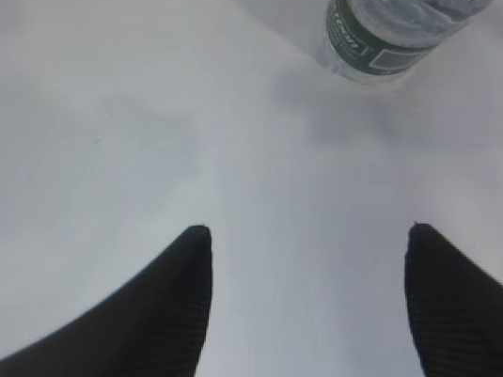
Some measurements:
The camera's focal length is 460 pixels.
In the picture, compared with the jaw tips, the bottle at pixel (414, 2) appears higher.
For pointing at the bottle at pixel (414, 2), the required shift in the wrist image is up.
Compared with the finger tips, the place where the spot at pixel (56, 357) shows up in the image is lower.
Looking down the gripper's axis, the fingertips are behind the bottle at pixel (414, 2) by 67 millimetres.
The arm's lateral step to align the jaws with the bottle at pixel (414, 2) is 37 millimetres to the right.
